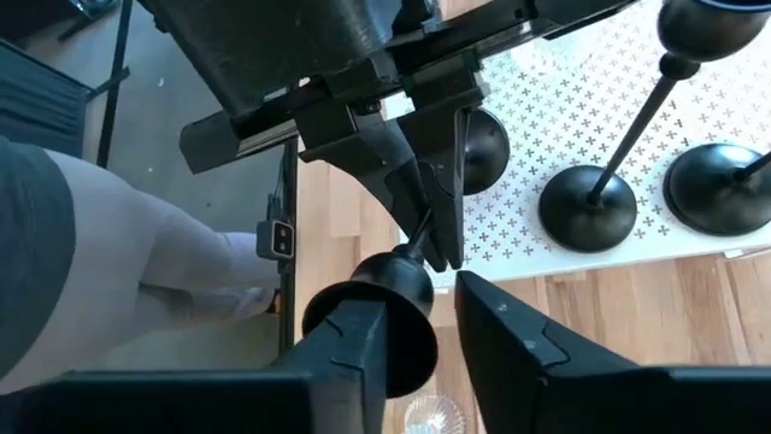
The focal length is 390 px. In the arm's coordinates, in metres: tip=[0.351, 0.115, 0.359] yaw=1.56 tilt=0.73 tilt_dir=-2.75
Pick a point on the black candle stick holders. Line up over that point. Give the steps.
Black candle stick holders: at (590, 204)
Where the gripper would land: (430, 284)
Offset right in the image ≈ 0.074 m
Offset up in the image ≈ 0.079 m
Image right, in the arm's axes = (cos(yaw), sin(yaw)) = (cos(1.56), sin(1.56)) = (0.011, 1.000)
Image up, in the arm's axes = (-sin(yaw), cos(yaw)) = (-1.000, 0.011)
Move = offset right * image right + offset up * image up = 0.074 * (0.011, 1.000) + 0.079 * (-1.000, 0.011) = (-0.078, 0.075) m
New position = tip + move = (0.351, 0.115) + (-0.078, 0.075) = (0.273, 0.190) m
Length of the move = sqrt((-0.078)^2 + 0.075^2) = 0.108 m
Lined up before moving (within 0.02 m)? 0.108 >= 0.02, so no
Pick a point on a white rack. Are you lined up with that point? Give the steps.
White rack: at (580, 109)
Where the gripper would land: (430, 284)
Offset right in the image ≈ 0.080 m
Offset up in the image ≈ 0.170 m
Image right, in the arm's axes = (cos(yaw), sin(yaw)) = (cos(1.56), sin(1.56)) = (0.011, 1.000)
Image up, in the arm's axes = (-sin(yaw), cos(yaw)) = (-1.000, 0.011)
Move = offset right * image right + offset up * image up = 0.080 * (0.011, 1.000) + 0.170 * (-1.000, 0.011) = (-0.169, 0.082) m
New position = tip + move = (0.351, 0.115) + (-0.169, 0.082) = (0.182, 0.197) m
Length of the move = sqrt((-0.169)^2 + 0.082^2) = 0.188 m
Lined up (within 0.02 m)? 0.188 >= 0.02, so no
